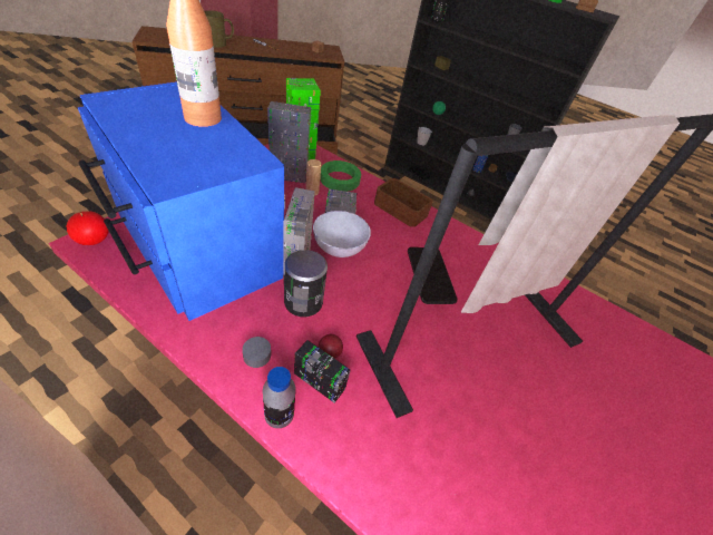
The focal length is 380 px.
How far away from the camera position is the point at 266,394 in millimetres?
515

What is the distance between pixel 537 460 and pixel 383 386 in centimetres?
26.1

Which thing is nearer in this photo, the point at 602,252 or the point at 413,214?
the point at 602,252

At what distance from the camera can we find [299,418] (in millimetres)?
590

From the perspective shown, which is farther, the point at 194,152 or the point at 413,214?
the point at 413,214

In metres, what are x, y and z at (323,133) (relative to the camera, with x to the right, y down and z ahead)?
(-0.172, -0.703, 2.014)

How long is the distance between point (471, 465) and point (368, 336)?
0.259m

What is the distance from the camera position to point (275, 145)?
929 millimetres

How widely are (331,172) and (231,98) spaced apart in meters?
1.021

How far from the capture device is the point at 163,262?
579mm

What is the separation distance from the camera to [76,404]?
4.258 ft

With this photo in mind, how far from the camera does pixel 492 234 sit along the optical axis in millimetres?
506

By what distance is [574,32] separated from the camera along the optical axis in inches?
70.00

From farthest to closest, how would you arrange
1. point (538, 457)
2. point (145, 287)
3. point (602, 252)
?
1. point (145, 287)
2. point (602, 252)
3. point (538, 457)

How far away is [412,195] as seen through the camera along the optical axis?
0.986 m

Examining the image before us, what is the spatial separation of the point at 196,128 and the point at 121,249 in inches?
9.83

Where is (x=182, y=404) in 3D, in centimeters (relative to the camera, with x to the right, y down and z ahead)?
(-61.0, 47.8, 134.7)
